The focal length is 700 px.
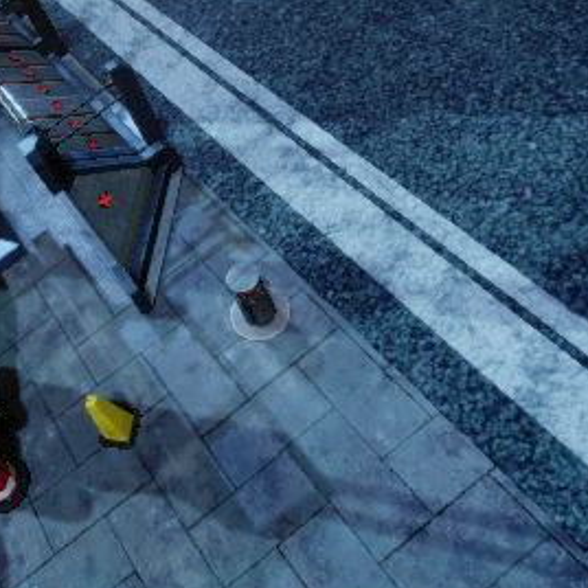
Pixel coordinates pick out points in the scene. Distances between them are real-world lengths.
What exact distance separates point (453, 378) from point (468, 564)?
1.08m

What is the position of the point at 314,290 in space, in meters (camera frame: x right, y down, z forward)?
(0.12, -0.05, 5.43)

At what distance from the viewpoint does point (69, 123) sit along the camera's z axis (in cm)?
601

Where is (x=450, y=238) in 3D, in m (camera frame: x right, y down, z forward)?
(1.08, -0.44, 5.45)

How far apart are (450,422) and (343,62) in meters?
3.36

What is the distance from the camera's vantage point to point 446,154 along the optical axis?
19.0ft

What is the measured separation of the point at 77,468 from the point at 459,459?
99.6 inches

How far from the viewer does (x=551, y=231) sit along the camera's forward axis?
5.34m

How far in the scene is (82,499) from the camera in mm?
4956

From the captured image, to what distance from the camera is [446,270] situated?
5.33 m

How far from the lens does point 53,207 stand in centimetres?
630

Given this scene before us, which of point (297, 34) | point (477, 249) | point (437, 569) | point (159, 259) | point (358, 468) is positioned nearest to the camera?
point (437, 569)

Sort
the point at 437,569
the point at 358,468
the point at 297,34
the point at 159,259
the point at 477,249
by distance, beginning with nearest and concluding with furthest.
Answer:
the point at 437,569
the point at 358,468
the point at 477,249
the point at 159,259
the point at 297,34

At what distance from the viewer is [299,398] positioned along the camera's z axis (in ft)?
16.6

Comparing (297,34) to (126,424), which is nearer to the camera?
(126,424)

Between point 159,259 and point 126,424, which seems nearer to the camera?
point 126,424

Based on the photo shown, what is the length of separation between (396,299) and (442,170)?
117 cm

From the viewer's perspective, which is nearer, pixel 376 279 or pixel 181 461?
pixel 181 461

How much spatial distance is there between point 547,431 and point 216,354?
6.94ft

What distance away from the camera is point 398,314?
17.2 feet

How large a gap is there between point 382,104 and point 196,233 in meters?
1.95

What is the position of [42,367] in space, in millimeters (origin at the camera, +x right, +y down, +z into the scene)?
(-2021, 600, 5502)

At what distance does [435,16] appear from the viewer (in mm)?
6538
